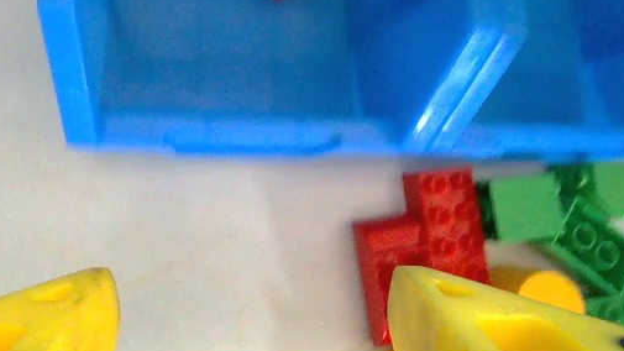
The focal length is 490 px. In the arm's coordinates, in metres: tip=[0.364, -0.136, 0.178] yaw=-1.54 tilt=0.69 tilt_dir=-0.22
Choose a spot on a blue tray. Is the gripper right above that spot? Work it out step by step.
Blue tray: at (75, 50)
Spot straight below the gripper: (191, 249)
Error right in the picture ≈ -0.045 m
Error up in the picture ≈ 0.067 m
Picture right, in the arm's axes = (cos(yaw), sin(yaw)) = (cos(-1.54), sin(-1.54)) = (0.031, -1.000)
Picture up, in the arm's axes = (-sin(yaw), cos(yaw)) = (1.000, 0.031)
Move = error right × picture right + error up × picture up = -0.045 × (0.031, -1.000) + 0.067 × (1.000, 0.031) = (0.066, 0.047) m
Goal = tip + move = (0.364, -0.136) + (0.066, 0.047) = (0.430, -0.089) m
Length of the move = √(0.066² + 0.047²) = 0.081 m
Lined up (within 0.02 m)? 0.081 ≥ 0.02, so no
